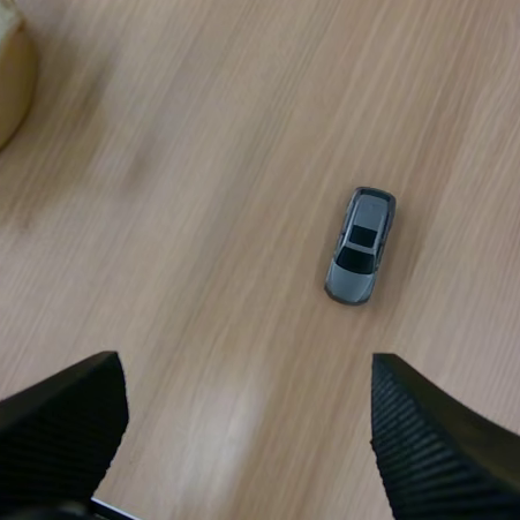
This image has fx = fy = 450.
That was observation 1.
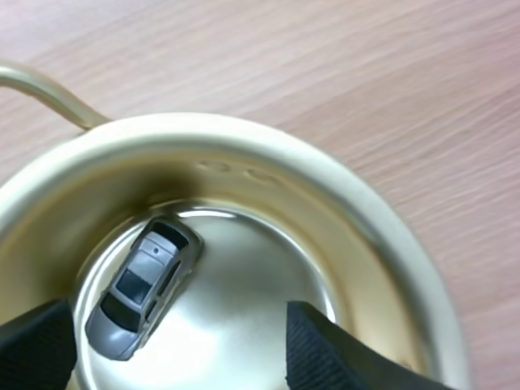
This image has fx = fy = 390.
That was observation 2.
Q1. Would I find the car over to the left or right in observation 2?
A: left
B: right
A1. A

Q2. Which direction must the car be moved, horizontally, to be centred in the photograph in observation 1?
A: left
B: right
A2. A

